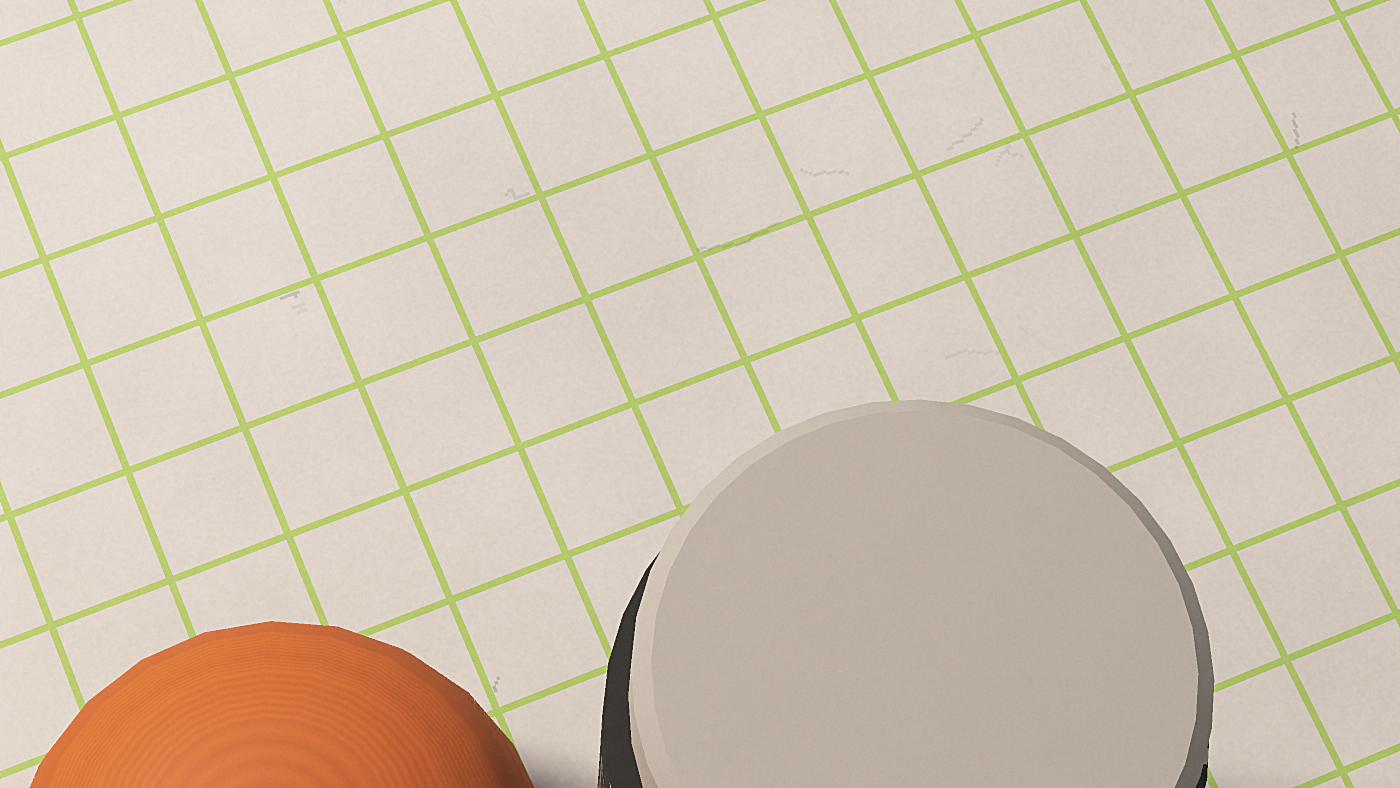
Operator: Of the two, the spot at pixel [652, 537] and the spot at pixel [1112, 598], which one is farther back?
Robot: the spot at pixel [652, 537]
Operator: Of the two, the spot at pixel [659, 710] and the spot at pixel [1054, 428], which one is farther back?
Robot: the spot at pixel [1054, 428]
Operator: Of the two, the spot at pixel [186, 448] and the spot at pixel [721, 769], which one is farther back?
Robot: the spot at pixel [186, 448]
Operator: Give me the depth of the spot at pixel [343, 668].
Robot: 449 mm
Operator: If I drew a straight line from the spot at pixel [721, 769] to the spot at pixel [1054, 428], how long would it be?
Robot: 160 mm
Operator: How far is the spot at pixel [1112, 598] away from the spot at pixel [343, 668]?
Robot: 109 mm
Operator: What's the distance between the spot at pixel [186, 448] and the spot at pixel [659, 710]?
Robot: 158 mm
